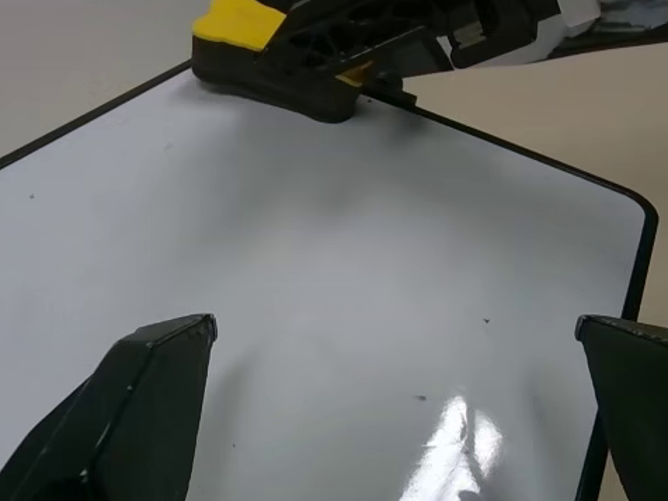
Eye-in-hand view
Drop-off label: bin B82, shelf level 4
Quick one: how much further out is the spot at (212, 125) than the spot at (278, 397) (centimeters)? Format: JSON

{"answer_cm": 7.9}

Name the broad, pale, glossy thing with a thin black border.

A white tabletop or board

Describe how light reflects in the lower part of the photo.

There is a bright, glaring reflection on the shiny white surface, right of centre near the bottom.

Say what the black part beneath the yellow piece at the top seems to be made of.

It seems to be made of black plastic or rubber.

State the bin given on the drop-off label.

The drop-off label gives bin B82.

